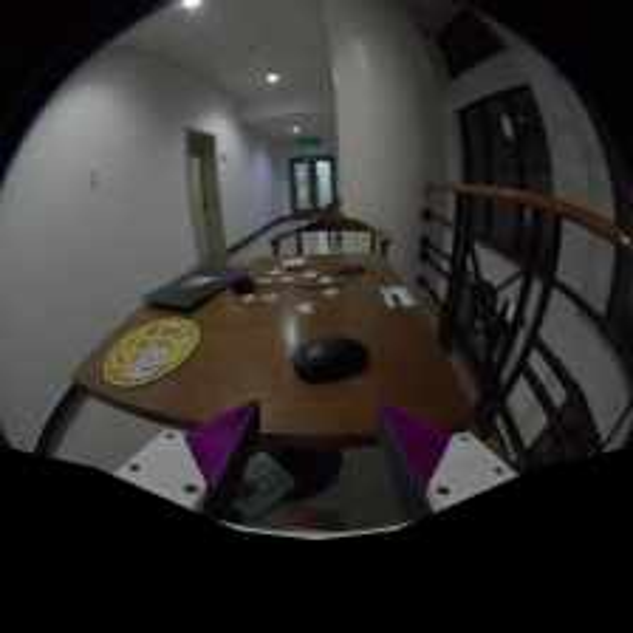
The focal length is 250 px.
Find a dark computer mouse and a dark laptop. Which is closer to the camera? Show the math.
Dark computer mouse: pixel (332, 357), depth ≈ 32.1 cm
Dark laptop: pixel (193, 289), depth ≈ 61.9 cm
Comparison: 32.1 < 61.9
Closer to the camera: dark computer mouse
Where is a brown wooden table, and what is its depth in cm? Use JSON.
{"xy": [255, 382], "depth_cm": 32.2}
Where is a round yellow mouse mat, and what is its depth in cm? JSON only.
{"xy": [151, 351], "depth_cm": 38.3}
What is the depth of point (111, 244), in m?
1.418
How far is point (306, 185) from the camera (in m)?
6.381
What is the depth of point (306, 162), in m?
6.043
